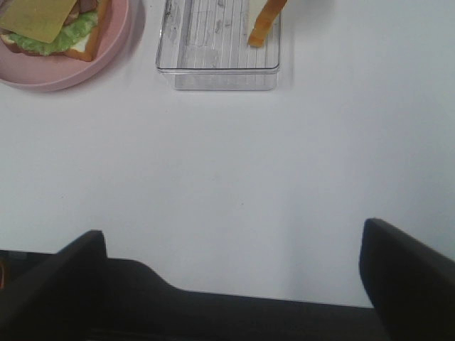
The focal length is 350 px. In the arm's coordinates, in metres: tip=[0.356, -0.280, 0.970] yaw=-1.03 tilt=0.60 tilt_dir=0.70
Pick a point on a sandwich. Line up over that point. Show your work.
Sandwich: pixel (38, 28)
Where the gripper would land: (247, 244)
Gap right in the image: about -0.242 m
Gap up in the image: about 0.247 m
Image right, in the arm's axes = (cos(yaw), sin(yaw)) = (cos(-1.03), sin(-1.03)) = (0.515, -0.857)
Image up, in the arm's axes = (-sin(yaw), cos(yaw)) = (0.857, 0.515)
Move = gap right * image right + gap up * image up = -0.242 * (0.515, -0.857) + 0.247 * (0.857, 0.515) = (0.087, 0.335) m
Target = tip + move = (0.356, -0.280) + (0.087, 0.335) = (0.443, 0.055) m
Distance to move = sqrt(0.087^2 + 0.335^2) = 0.346 m
Already lined up (within 0.02 m)? 0.346 >= 0.02, so no
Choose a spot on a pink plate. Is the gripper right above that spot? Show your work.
Pink plate: pixel (54, 72)
Where the gripper would land: (247, 244)
Gap right in the image: about -0.232 m
Gap up in the image: about 0.202 m
Image right, in the arm's axes = (cos(yaw), sin(yaw)) = (cos(-1.03), sin(-1.03)) = (0.515, -0.857)
Image up, in the arm's axes = (-sin(yaw), cos(yaw)) = (0.857, 0.515)
Move = gap right * image right + gap up * image up = -0.232 * (0.515, -0.857) + 0.202 * (0.857, 0.515) = (0.054, 0.303) m
Target = tip + move = (0.356, -0.280) + (0.054, 0.303) = (0.410, 0.023) m
Distance to move = sqrt(0.054^2 + 0.303^2) = 0.308 m
Lined up (within 0.02 m)? 0.308 >= 0.02, so no
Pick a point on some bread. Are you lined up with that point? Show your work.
Bread: pixel (84, 50)
Where the gripper would land: (247, 244)
Gap right in the image: about -0.188 m
Gap up in the image: about 0.220 m
Image right, in the arm's axes = (cos(yaw), sin(yaw)) = (cos(-1.03), sin(-1.03)) = (0.515, -0.857)
Image up, in the arm's axes = (-sin(yaw), cos(yaw)) = (0.857, 0.515)
Move = gap right * image right + gap up * image up = -0.188 * (0.515, -0.857) + 0.220 * (0.857, 0.515) = (0.092, 0.274) m
Target = tip + move = (0.356, -0.280) + (0.092, 0.274) = (0.448, -0.006) m
Distance to move = sqrt(0.092^2 + 0.274^2) = 0.289 m
Lined up (within 0.02 m)? 0.289 >= 0.02, so no
